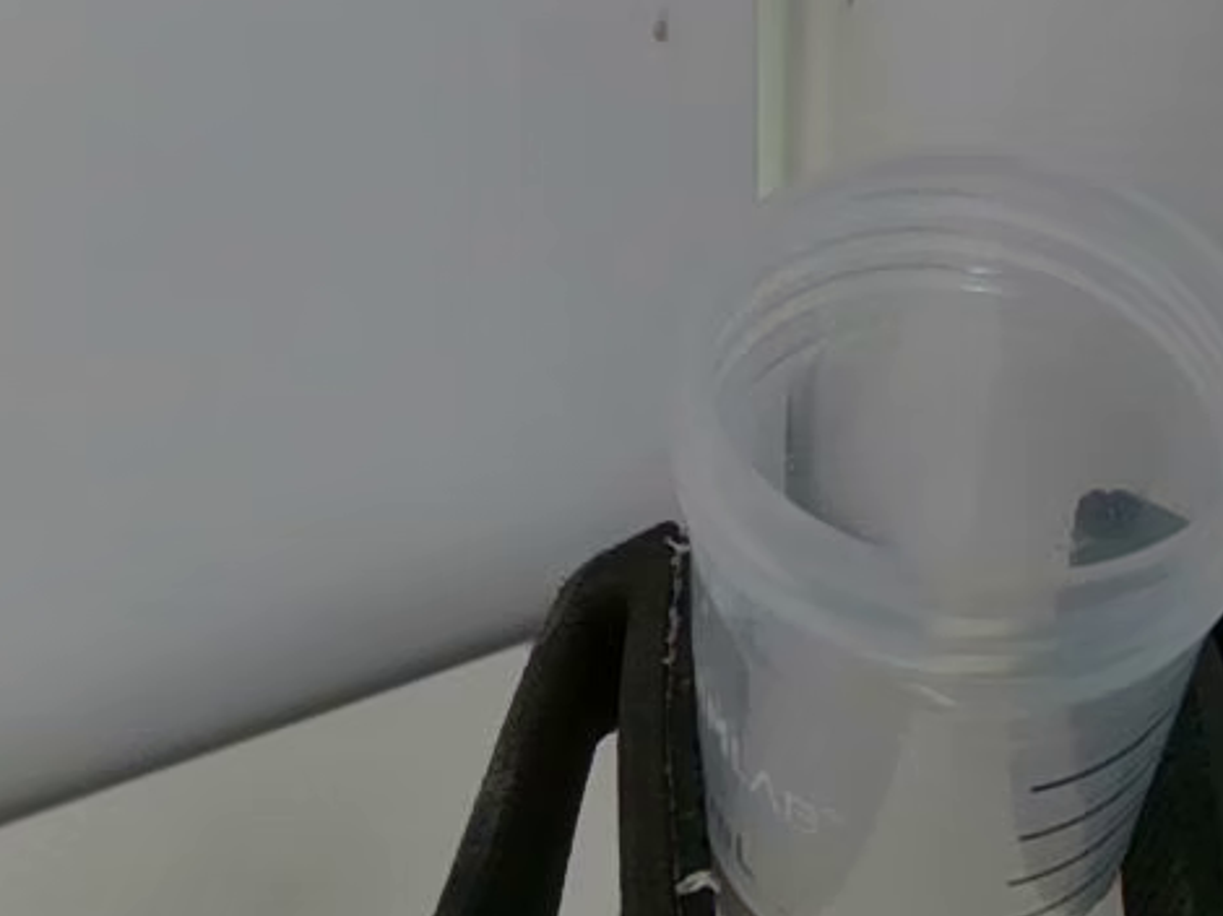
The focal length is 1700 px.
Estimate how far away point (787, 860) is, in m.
0.121
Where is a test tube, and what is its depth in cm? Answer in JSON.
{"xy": [930, 789], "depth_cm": 11.0}
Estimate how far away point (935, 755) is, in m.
0.107
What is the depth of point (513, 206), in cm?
30.8
